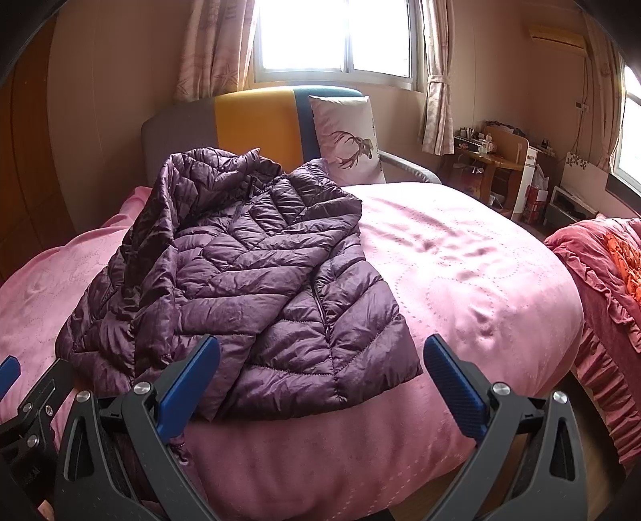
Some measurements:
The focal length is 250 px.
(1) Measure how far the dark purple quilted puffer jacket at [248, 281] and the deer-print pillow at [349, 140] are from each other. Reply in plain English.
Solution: The straight-line distance between the dark purple quilted puffer jacket at [248, 281] and the deer-print pillow at [349, 140] is 1.000 m.
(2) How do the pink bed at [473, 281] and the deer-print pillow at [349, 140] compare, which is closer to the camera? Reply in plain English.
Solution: From the camera's viewpoint, the closer of the pink bed at [473, 281] and the deer-print pillow at [349, 140] is the pink bed.
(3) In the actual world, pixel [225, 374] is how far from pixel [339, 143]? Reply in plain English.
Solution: The 3D distance between pixel [225, 374] and pixel [339, 143] comes to 1.081 m.
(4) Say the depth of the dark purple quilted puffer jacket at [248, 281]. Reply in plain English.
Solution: The distance between the camera and the dark purple quilted puffer jacket at [248, 281] comes out to 0.245 m.
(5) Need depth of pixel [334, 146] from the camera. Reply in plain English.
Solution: From the lens, pixel [334, 146] is about 1.029 m away.
